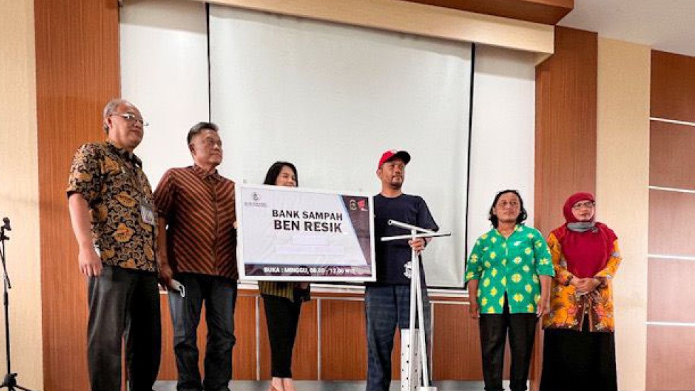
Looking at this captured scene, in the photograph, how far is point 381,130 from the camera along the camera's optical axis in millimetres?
4473

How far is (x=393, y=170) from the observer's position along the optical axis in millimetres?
3468

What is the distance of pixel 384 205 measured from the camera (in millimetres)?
3486

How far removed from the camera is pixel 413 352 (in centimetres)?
306

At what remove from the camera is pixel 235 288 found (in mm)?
3186

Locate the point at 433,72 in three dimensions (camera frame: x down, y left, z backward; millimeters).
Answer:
(-938, -655, -4639)

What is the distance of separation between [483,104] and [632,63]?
1.58 m

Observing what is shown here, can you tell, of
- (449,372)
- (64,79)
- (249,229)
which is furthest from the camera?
(449,372)

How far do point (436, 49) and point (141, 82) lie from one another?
218cm

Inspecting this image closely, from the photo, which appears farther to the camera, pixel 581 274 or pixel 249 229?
pixel 581 274

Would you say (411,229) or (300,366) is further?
(300,366)

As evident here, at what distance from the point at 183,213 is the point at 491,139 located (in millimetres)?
2747

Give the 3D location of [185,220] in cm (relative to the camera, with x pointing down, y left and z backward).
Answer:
(12, 81, -303)

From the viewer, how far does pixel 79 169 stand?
2495mm

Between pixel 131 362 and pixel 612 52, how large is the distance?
4630 millimetres

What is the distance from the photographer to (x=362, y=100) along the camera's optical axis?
445cm

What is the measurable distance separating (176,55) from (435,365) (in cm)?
287

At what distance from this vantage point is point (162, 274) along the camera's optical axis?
9.49 feet

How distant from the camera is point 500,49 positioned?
16.1ft

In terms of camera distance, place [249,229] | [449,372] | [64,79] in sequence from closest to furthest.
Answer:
1. [249,229]
2. [64,79]
3. [449,372]

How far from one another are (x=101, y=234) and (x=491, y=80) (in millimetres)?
3374

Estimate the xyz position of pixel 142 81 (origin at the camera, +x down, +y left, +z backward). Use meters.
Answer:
(-0.75, 1.35, -3.97)

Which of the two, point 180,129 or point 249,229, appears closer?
point 249,229
